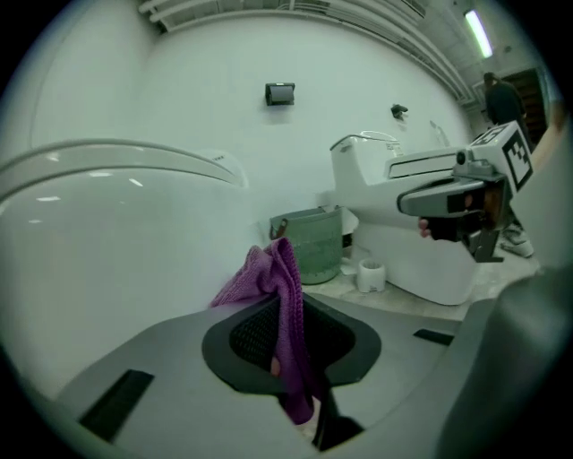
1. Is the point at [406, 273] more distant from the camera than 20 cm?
yes
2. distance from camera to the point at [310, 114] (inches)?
29.2 in
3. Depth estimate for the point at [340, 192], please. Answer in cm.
61.8 cm
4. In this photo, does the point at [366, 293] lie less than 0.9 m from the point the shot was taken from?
yes
